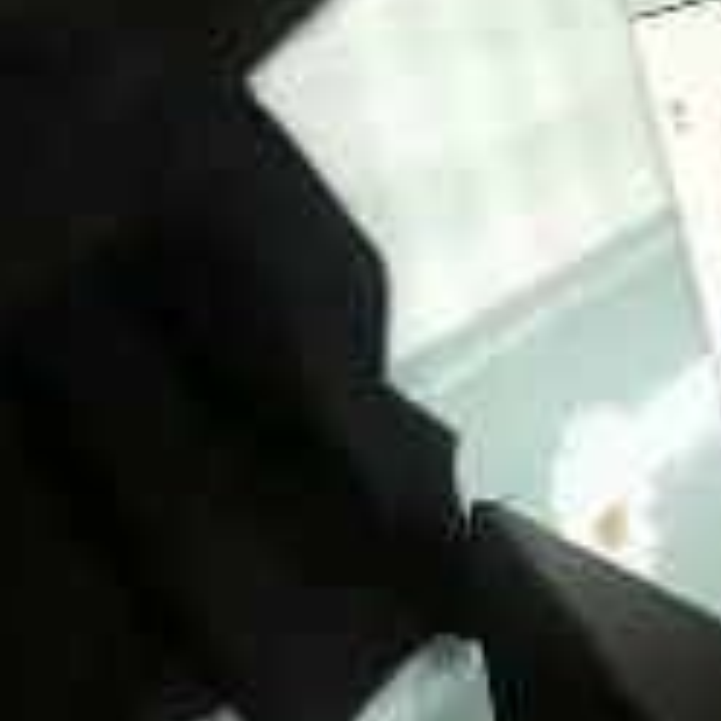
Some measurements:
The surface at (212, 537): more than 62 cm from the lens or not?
no
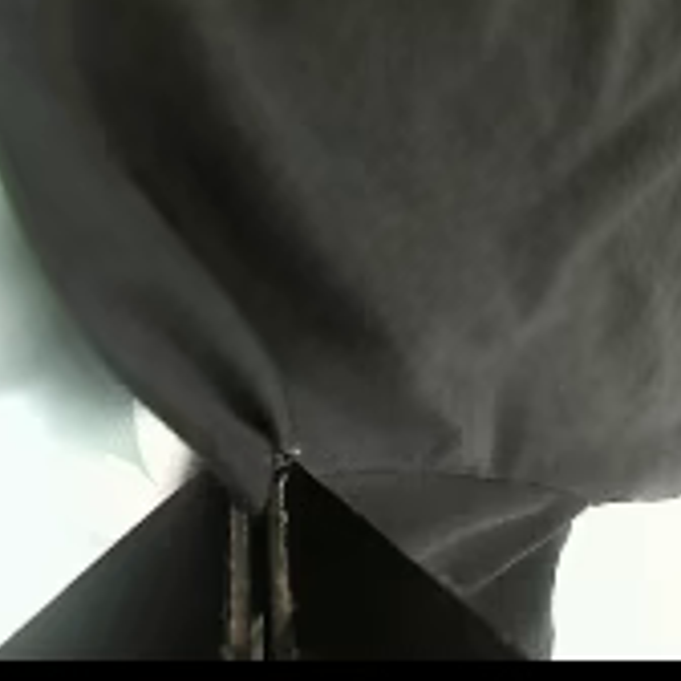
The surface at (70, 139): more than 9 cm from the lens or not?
yes
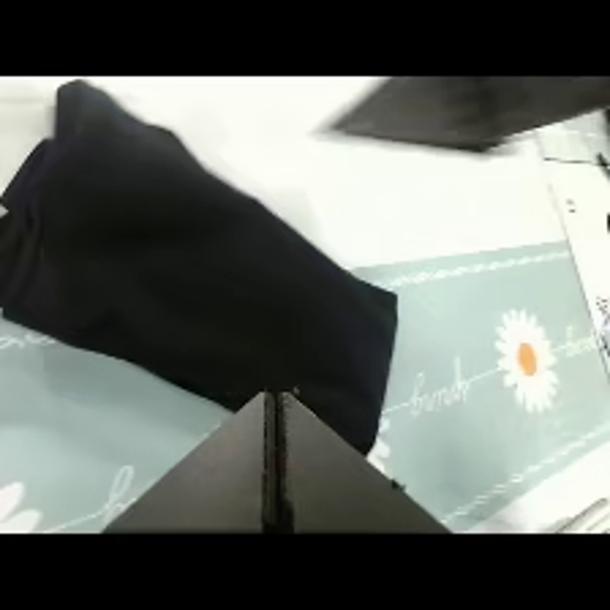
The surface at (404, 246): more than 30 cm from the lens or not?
yes
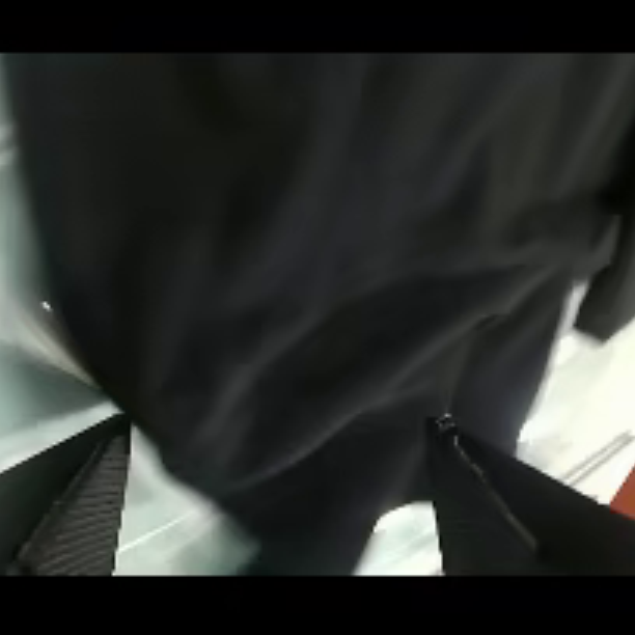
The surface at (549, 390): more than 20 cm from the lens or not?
yes
